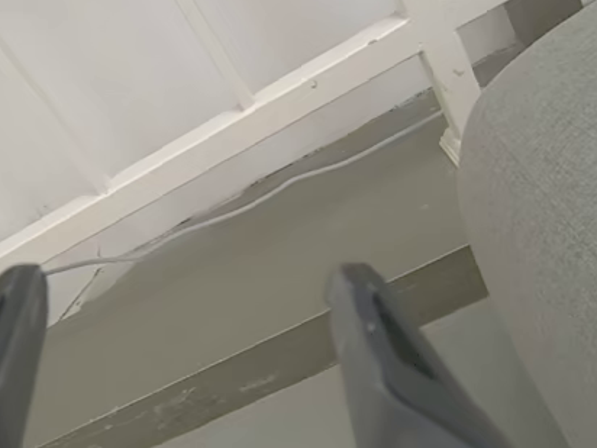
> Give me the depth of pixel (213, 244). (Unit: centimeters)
Around 96.7 cm.
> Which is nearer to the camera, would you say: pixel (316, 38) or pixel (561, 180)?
I'd say pixel (561, 180).
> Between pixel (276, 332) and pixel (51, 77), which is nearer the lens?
Pixel (276, 332), I think.
